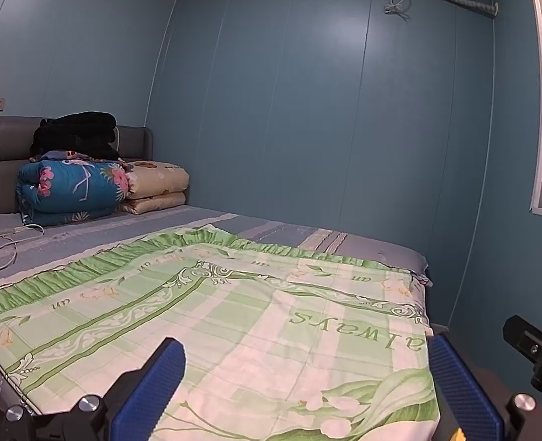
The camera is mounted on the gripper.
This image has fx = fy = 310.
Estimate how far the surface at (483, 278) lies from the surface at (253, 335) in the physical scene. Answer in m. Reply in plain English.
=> Straight-line distance, the surface at (253, 335) to the surface at (483, 278): 1.223 m.
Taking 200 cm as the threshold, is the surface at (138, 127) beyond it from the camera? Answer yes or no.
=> yes
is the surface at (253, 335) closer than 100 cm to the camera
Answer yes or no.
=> yes
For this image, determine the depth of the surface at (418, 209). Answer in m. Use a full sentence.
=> The depth of the surface at (418, 209) is 1.715 m.
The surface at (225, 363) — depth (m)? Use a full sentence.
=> The surface at (225, 363) appears at a camera distance of 0.521 m.
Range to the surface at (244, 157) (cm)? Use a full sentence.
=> The estimated depth of the surface at (244, 157) from the camera is 218.1 cm.
